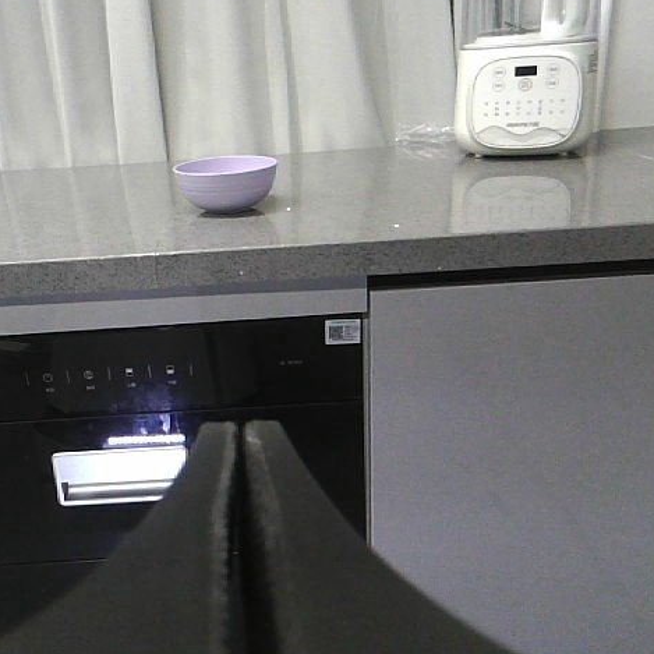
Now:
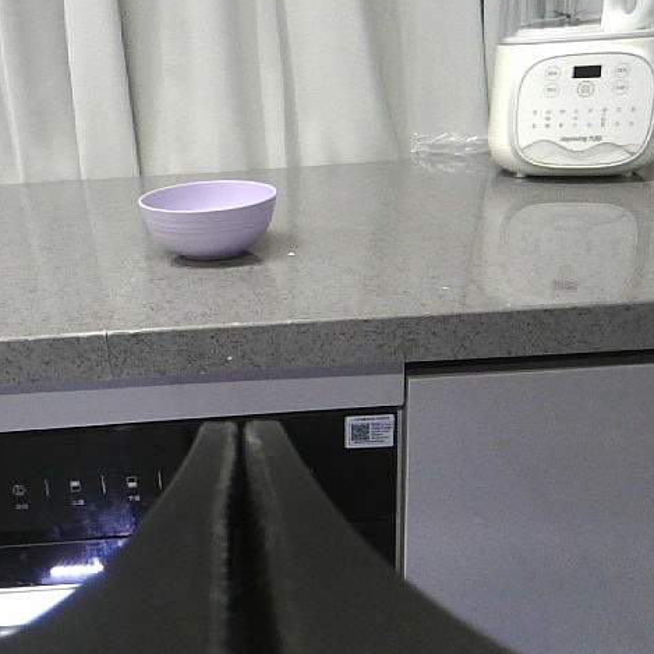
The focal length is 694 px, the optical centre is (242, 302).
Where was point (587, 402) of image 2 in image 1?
[499, 307]
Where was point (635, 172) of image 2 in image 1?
[571, 152]
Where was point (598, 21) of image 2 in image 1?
[538, 30]
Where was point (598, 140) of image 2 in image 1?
[536, 125]
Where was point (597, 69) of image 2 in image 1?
[533, 68]
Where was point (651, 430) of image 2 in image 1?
[548, 329]
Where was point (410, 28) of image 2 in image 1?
[393, 37]
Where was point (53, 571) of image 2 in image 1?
[111, 439]
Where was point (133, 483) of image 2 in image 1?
[171, 370]
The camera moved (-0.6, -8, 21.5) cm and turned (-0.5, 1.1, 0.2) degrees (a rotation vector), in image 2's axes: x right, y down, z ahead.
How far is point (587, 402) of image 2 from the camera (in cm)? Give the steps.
In image 1: (499, 307)
Lens distortion: small
Without the rotation = (499, 307) rotated by (0.5, -1.1, -0.2) degrees = (484, 300)
Shift in x = 484 - 587 = -103 px
Pixels from centre = 484 - 242 = 242 px
Depth = (focal length × move right - pixels from centre × move ahead) / shift = (694 × (-0.6) - 242 × 21.5) / (-103) = (-416.4 - 5203) / (-103) = -5619.4 / (-103) = 54.6 cm
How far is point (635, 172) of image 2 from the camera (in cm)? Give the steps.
In image 1: (571, 152)
Lens distortion: small
Without the rotation = (571, 152) rotated by (0.5, -1.1, -0.2) degrees = (555, 146)
Shift in x = 555 - 635 = -80 px
Pixels from centre = 555 - 242 = 313 px
Depth = (focal length × move right - pixels from centre × move ahead) / shift = (694 × (-0.6) - 313 × 21.5) / (-80) = (-416.4 - 6729.5) / (-80) = -7145.9 / (-80) = 89.3 cm
